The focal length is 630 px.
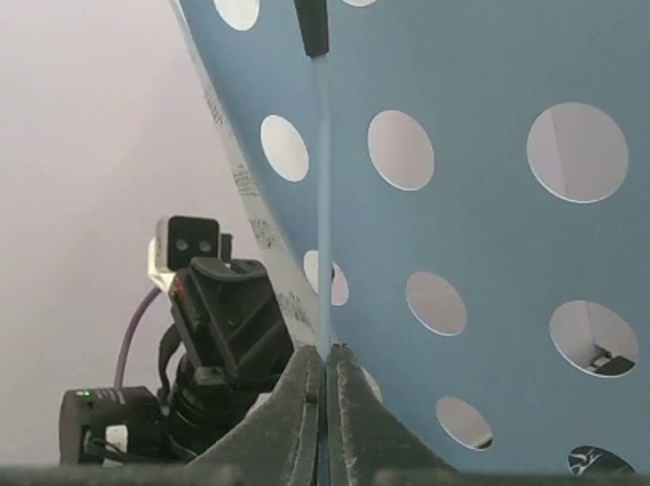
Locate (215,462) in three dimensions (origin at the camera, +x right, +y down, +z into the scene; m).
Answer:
(-0.014, 0.028, 0.079)

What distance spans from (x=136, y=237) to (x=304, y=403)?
605 millimetres

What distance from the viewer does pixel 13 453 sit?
669 mm

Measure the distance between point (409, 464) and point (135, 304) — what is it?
0.650 m

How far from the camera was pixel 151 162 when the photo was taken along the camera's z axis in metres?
0.664

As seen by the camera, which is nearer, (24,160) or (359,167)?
(359,167)

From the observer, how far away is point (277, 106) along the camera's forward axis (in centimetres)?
17.7

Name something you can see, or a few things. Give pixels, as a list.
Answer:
- thin retaining wire (325, 197)

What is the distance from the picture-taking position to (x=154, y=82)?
64.9cm

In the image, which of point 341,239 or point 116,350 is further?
point 116,350

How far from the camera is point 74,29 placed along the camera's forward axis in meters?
0.611

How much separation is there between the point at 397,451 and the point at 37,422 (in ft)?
2.278

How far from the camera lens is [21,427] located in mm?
667

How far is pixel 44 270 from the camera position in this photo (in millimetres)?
643

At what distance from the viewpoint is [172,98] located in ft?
2.161

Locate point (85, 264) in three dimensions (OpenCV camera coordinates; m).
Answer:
(-0.251, 0.023, 0.659)

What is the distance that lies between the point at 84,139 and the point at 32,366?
0.245 m

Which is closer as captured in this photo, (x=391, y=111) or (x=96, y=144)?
(x=391, y=111)
